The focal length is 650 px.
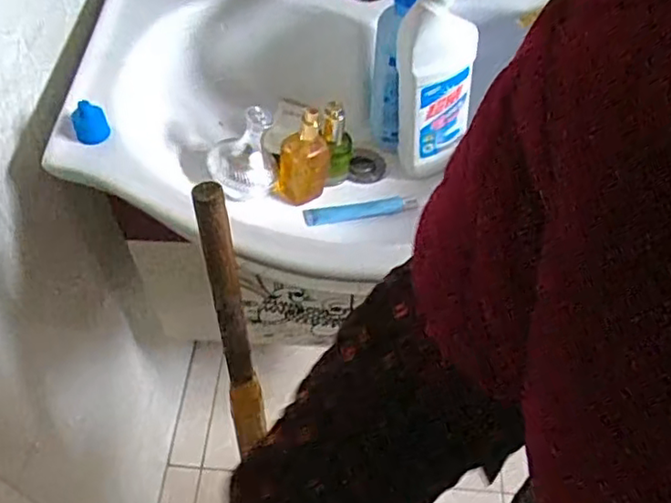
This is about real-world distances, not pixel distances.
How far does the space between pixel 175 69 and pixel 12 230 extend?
0.864ft

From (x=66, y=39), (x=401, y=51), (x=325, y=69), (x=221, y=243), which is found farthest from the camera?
(x=325, y=69)

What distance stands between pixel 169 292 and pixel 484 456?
591 mm

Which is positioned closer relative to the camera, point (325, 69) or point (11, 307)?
point (11, 307)

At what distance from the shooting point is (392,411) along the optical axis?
399mm

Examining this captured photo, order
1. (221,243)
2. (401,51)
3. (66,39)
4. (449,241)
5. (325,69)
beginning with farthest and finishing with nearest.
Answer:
(325,69)
(66,39)
(401,51)
(221,243)
(449,241)

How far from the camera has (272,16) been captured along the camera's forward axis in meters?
0.791

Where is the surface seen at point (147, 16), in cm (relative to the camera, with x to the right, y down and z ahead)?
(-24.2, -30.2, 83.0)

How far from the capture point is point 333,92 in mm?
844

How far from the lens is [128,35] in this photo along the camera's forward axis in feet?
2.606

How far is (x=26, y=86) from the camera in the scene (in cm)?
66.0

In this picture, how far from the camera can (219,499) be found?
1.284m

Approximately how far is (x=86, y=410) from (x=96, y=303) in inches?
6.35

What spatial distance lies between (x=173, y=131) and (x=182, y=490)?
78.7 centimetres

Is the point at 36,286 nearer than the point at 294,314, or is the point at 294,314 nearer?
the point at 36,286

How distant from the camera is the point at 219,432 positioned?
1310mm

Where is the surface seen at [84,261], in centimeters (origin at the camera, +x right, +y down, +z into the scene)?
(-32.7, 1.4, 84.0)

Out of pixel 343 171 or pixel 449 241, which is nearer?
pixel 449 241

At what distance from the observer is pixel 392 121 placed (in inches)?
30.59

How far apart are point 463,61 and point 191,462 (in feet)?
3.147

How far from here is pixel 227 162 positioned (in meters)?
0.694

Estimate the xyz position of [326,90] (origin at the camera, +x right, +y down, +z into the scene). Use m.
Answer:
(-0.011, -0.210, 0.842)

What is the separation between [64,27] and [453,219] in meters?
0.608
